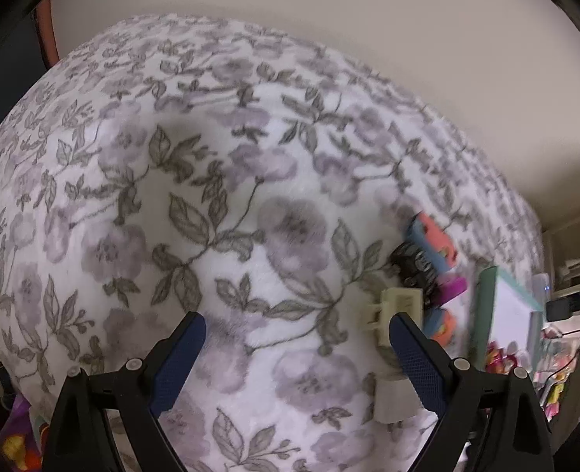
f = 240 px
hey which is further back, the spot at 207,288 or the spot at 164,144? The spot at 164,144.
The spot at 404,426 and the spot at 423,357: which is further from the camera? The spot at 404,426.
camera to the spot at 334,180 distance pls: Approx. 9.5 inches.
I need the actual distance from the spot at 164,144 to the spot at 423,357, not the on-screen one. Approx. 10.7 inches.
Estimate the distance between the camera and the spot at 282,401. Approx. 6.3 inches.
